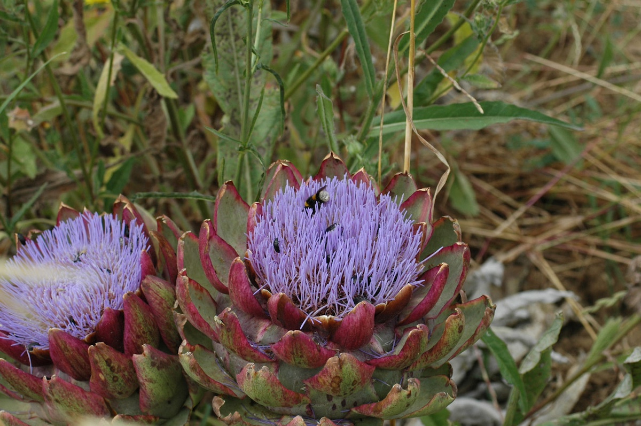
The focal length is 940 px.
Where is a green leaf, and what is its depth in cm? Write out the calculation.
Pixel: (463, 117)
Opposite edges: (375, 121), (577, 126)
Span in pixels = √((577 − 375)² + (126 − 121)²) = 202 px
True span ≈ 10.0 cm
Distance from the camera = focal length × true span ÷ span in pixels = 940 × 10.0 ÷ 202 = 46.5 cm
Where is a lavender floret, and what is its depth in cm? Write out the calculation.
Pixel: (334, 247)
Opposite edges: (249, 243), (419, 249)
Span in pixels = √((419 − 249)² + (249 − 243)²) = 170 px
True span ≈ 7.3 cm
Distance from the camera = focal length × true span ÷ span in pixels = 940 × 7.3 ÷ 170 = 40.4 cm
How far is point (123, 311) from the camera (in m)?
0.409
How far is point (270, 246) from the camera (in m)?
0.401
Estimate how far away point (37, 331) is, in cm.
40.9
